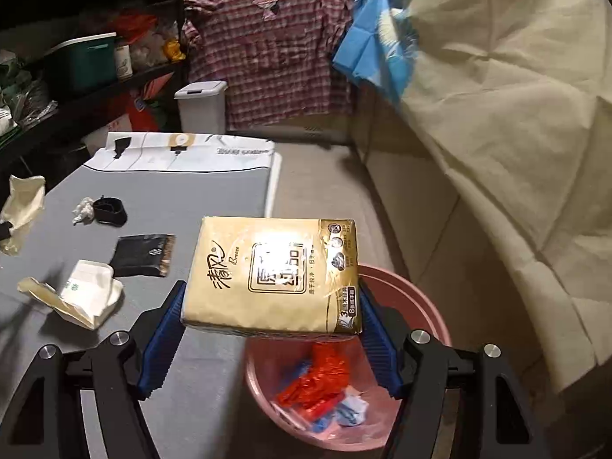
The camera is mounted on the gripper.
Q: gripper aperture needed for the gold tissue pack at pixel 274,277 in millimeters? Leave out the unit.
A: 69
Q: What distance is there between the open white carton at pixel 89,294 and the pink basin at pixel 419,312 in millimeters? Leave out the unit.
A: 418
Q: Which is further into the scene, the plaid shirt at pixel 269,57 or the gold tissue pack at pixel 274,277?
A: plaid shirt
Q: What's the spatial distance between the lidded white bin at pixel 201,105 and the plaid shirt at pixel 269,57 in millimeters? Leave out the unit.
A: 394
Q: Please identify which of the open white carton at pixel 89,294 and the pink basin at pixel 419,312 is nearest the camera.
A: open white carton
